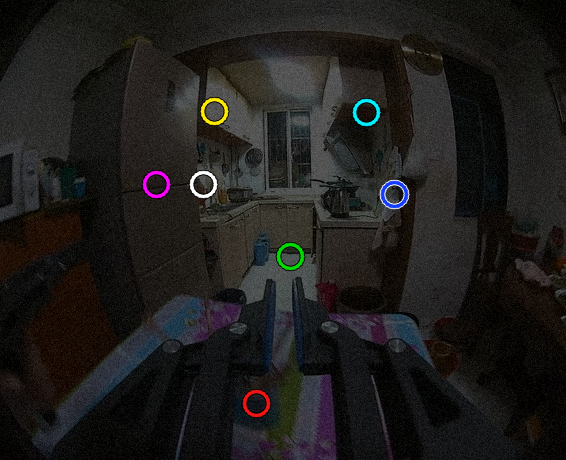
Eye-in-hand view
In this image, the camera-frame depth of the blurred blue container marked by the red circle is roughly 0.2 metres.
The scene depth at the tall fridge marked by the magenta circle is 0.8 metres.
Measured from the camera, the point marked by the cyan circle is 1.5 metres away.
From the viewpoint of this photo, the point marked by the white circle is 2.4 metres away.
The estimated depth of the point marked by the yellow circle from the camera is 1.8 metres.
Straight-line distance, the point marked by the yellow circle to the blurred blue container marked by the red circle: 2.2 metres.
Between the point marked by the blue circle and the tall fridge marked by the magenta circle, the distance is 1.4 metres.
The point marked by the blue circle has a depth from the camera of 1.3 metres.
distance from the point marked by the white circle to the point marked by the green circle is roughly 1.6 metres
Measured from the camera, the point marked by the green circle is 3.1 metres away.
